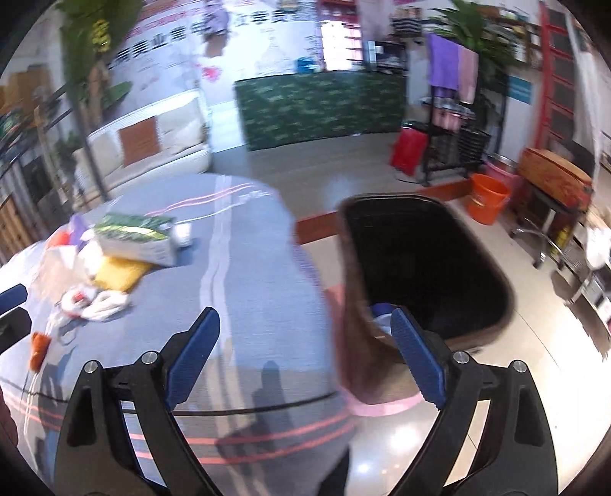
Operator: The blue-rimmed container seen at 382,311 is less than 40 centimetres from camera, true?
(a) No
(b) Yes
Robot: (a)
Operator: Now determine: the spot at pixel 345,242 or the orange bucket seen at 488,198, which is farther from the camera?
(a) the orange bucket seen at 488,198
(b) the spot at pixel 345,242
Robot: (a)
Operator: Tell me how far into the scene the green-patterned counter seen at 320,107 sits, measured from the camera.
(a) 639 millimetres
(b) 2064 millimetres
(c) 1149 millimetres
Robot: (b)
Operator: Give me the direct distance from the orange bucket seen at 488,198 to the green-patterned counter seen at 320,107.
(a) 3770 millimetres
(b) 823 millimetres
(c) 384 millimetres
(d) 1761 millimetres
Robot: (d)
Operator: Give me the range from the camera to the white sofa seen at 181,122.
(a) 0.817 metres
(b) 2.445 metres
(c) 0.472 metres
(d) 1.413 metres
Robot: (d)
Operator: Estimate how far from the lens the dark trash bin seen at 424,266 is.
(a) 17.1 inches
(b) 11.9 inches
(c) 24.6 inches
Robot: (a)
